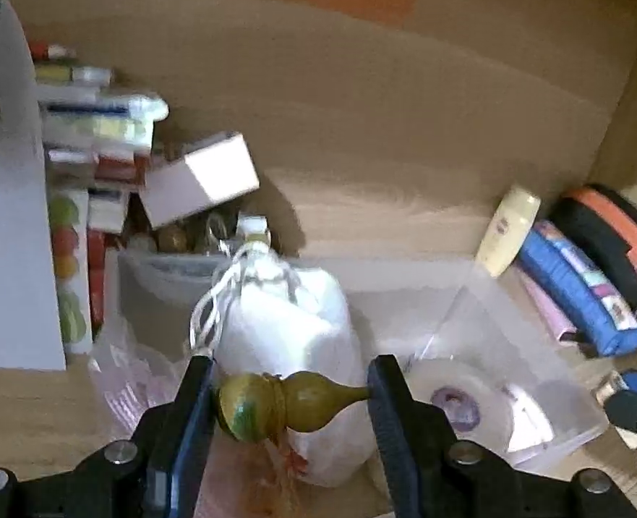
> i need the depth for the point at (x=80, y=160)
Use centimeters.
17.3 cm.
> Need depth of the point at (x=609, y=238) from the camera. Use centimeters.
38.7 cm.
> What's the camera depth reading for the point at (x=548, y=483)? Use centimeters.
7.3 cm.
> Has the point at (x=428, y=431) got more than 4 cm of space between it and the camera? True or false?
True.
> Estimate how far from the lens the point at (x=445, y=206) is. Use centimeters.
43.7 cm.
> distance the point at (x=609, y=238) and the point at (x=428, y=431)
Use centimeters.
41.3 cm.
